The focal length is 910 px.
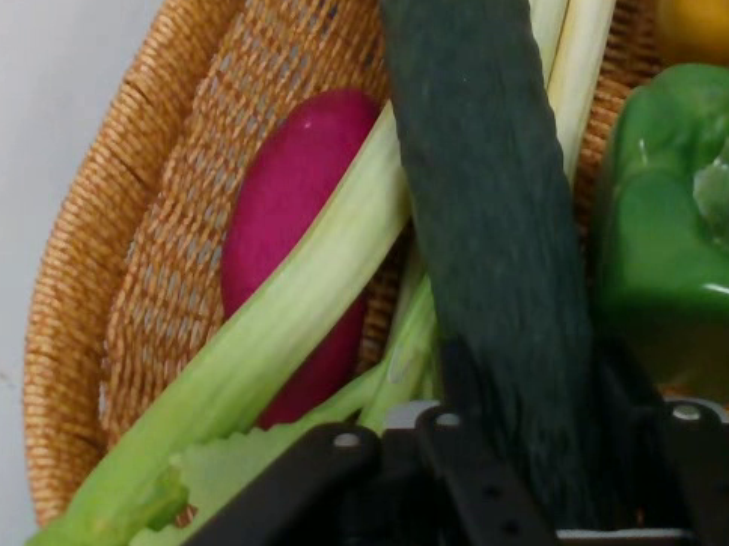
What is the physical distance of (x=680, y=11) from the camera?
25.5cm

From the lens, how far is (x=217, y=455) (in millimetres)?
205

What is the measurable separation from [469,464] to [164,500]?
0.329 feet

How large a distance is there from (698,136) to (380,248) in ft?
0.26

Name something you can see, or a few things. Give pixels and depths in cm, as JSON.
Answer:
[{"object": "magenta vegetable", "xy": [300, 226], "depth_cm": 25.3}, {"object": "basket", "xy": [113, 257], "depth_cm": 26.3}, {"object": "cucumber", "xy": [485, 196], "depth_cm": 19.4}]

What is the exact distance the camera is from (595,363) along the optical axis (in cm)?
18.4

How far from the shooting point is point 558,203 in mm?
196

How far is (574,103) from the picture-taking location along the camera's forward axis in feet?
0.91

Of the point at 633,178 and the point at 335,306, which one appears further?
the point at 335,306

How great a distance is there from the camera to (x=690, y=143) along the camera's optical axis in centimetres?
19.7

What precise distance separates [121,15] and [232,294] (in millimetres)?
202

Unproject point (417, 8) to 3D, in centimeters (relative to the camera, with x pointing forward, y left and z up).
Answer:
(21.3, -1.2, 6.2)

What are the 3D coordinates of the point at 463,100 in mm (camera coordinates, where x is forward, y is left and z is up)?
(202, -22, 38)

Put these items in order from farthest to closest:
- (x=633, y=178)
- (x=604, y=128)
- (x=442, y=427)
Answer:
(x=604, y=128) → (x=633, y=178) → (x=442, y=427)

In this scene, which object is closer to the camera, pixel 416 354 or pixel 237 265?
pixel 416 354

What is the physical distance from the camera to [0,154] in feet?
1.29

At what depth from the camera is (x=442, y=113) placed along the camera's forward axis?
0.20 metres

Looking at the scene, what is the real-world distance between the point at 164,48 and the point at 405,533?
0.17m
